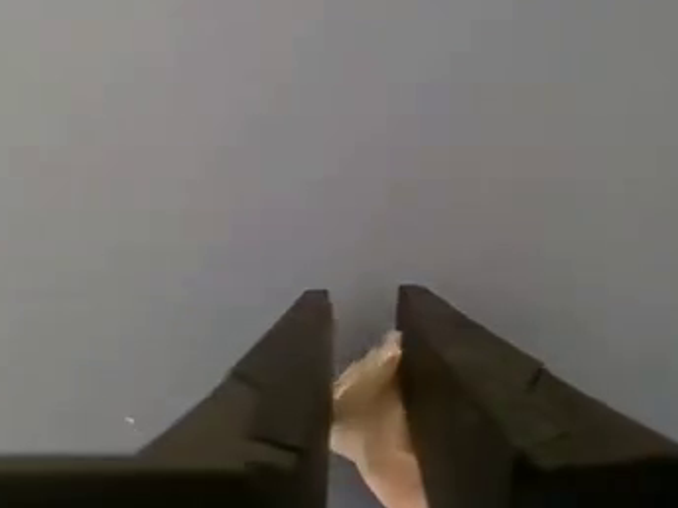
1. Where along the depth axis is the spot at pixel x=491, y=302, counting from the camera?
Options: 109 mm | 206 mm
109 mm
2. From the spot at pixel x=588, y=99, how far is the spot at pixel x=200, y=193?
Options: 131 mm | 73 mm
73 mm
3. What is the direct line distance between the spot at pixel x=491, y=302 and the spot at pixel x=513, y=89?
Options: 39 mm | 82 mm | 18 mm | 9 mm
39 mm
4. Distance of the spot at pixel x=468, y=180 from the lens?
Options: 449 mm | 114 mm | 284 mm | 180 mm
114 mm
